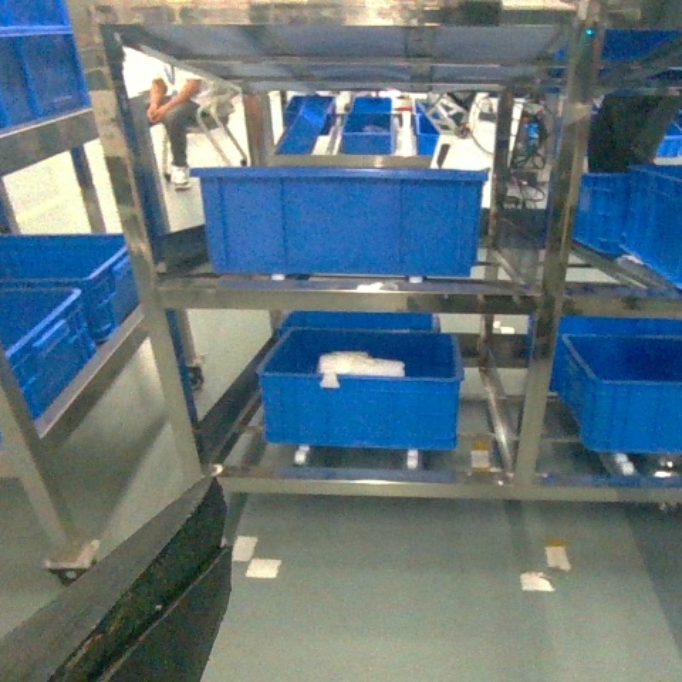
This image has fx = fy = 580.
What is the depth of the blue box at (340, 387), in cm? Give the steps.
Physical size ≈ 40.2 cm
Edges: (261, 385), (457, 392)
Size in pixels = √((457 - 261)² + (392 - 385)²) = 196 px
Distance from the camera = focal length · physical size / size in pixels = 580 · 40.2 / 196 = 119.0 cm
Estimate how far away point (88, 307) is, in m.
1.304
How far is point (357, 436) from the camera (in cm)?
122.8
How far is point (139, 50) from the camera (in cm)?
91.2
